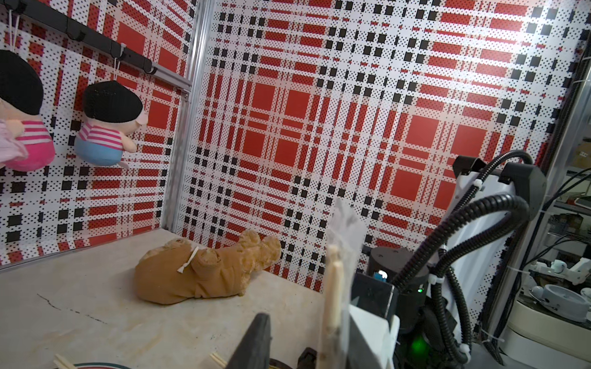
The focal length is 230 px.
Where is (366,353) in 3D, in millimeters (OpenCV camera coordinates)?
(22, 48, 69)

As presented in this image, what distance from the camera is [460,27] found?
0.601 m

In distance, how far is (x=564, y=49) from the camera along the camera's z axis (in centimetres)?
54.5

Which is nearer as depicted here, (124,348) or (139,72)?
(124,348)

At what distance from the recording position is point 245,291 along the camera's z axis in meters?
0.553

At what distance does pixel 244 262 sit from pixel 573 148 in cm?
79.0

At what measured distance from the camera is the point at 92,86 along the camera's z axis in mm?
507

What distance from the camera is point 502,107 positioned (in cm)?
58.2

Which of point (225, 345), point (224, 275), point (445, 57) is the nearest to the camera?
point (225, 345)

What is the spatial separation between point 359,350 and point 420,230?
2.208ft

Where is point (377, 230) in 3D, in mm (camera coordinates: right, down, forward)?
(243, 126, 680)

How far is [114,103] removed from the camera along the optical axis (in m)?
0.514

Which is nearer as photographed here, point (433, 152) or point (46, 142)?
point (46, 142)

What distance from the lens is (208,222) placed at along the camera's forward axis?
82.7cm

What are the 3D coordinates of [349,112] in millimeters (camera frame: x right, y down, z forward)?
(158, -196, 682)

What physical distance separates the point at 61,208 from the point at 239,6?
2.354 feet

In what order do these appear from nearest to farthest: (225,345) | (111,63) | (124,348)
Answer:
(124,348) → (225,345) → (111,63)

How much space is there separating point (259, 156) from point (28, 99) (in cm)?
49.3

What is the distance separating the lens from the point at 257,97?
75.5 cm

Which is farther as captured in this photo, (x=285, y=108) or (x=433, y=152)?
(x=285, y=108)

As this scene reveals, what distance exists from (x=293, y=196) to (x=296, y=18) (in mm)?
503

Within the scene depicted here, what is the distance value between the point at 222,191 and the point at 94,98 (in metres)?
0.398

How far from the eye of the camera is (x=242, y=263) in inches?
20.70
